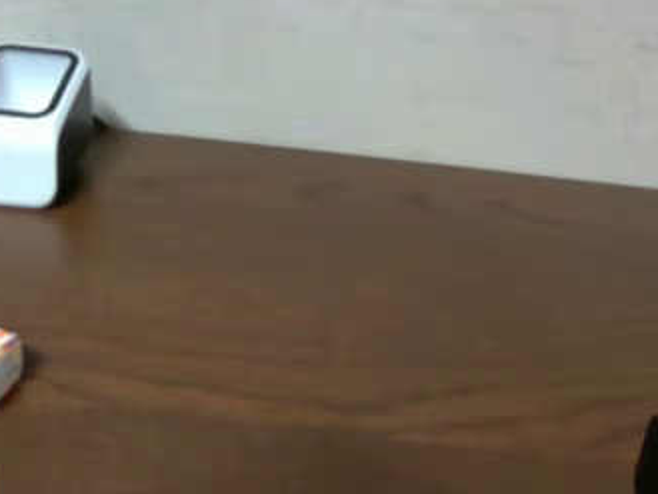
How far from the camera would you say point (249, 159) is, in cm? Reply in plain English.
Seen from the camera, point (249, 159) lies at a depth of 56.8 cm.
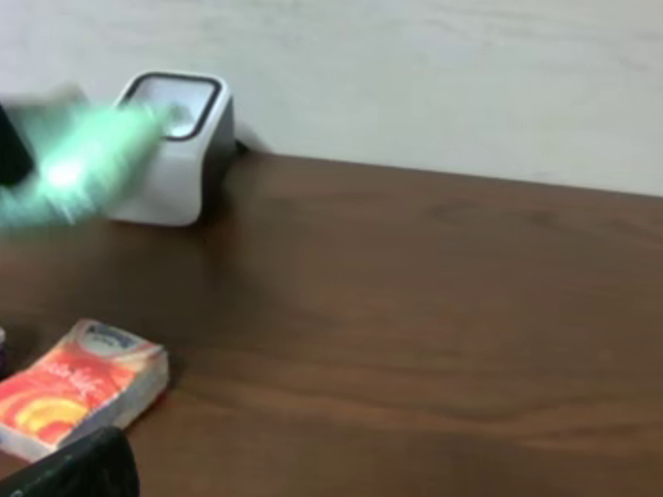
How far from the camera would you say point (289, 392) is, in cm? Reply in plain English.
Seen from the camera, point (289, 392) lies at a depth of 33.8 cm.
